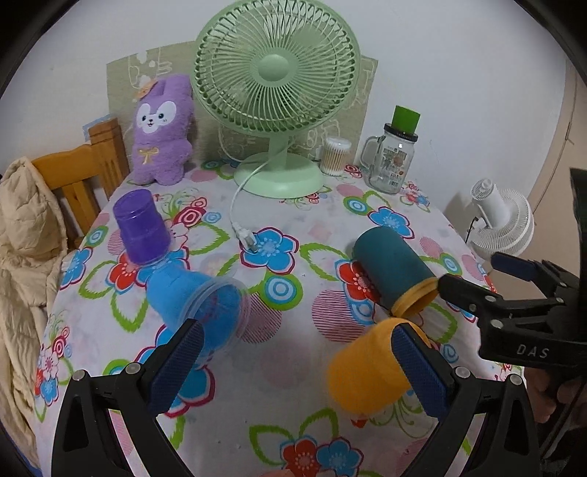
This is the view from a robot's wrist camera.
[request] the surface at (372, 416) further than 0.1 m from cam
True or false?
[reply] True
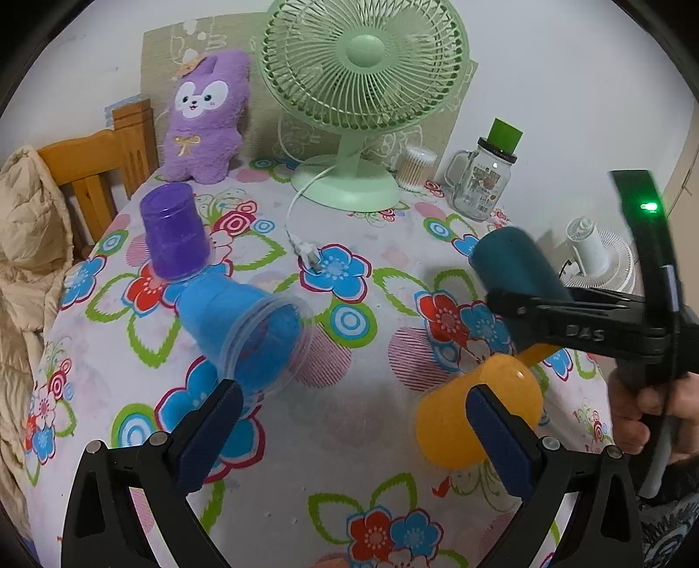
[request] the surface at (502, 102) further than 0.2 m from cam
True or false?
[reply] True
